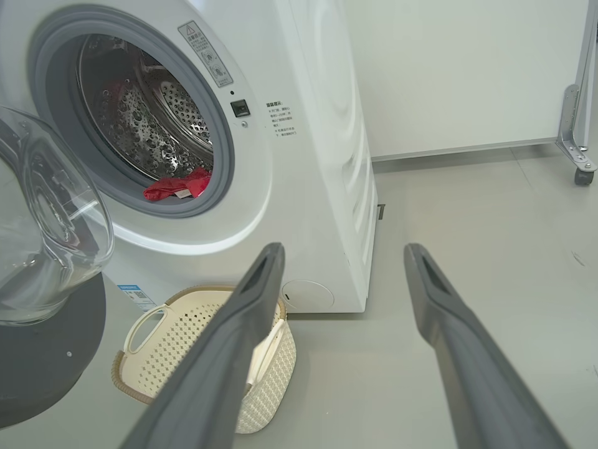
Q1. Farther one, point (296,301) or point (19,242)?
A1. That would be point (296,301).

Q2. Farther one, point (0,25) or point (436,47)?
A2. That would be point (436,47).

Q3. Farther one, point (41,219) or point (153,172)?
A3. That would be point (153,172).

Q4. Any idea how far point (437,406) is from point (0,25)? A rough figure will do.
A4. 85 centimeters

